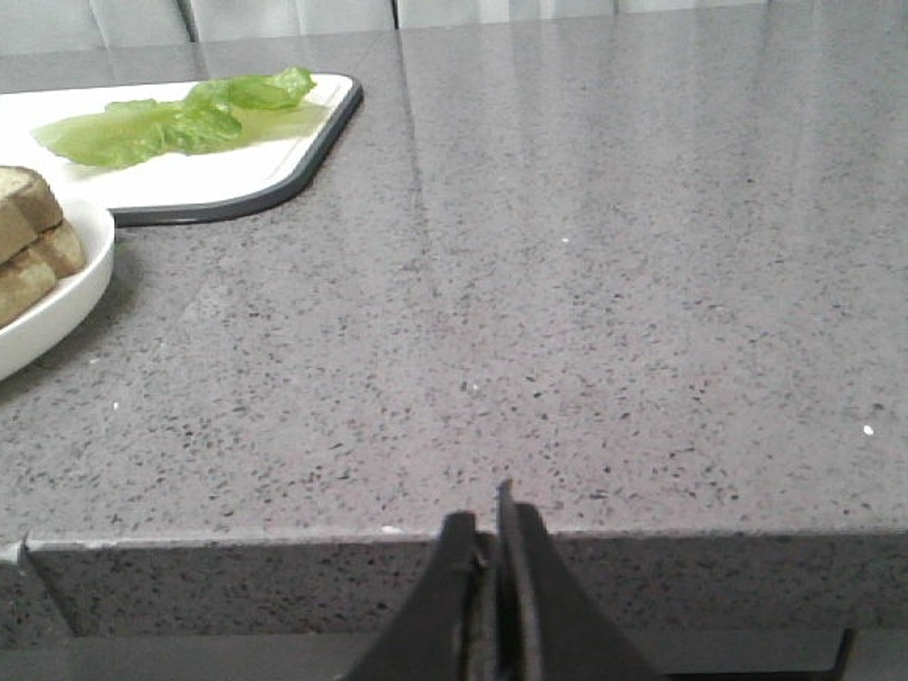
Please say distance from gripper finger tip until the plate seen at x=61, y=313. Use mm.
220 millimetres

